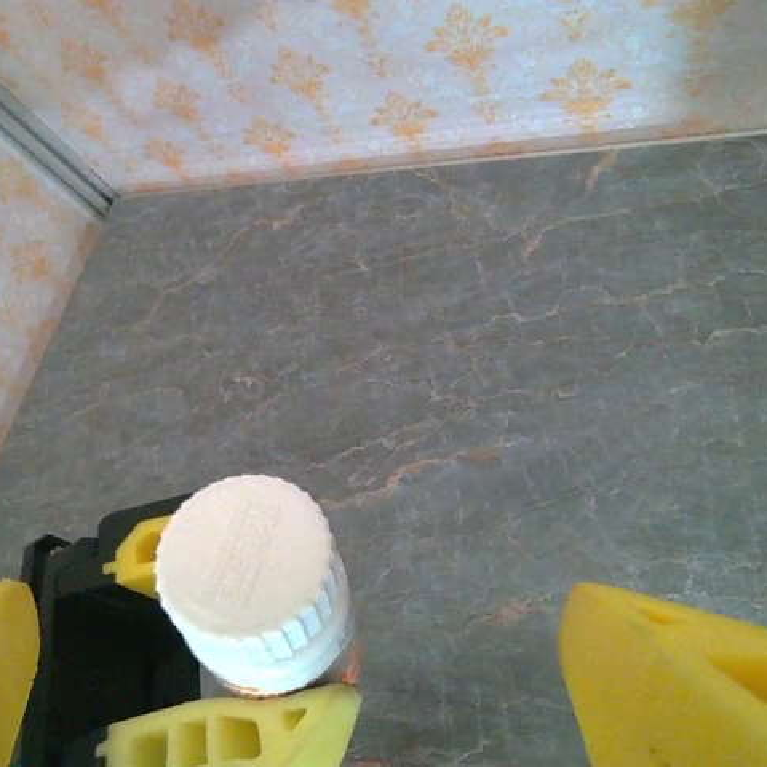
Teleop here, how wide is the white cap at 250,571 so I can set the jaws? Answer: 3.9 centimetres.
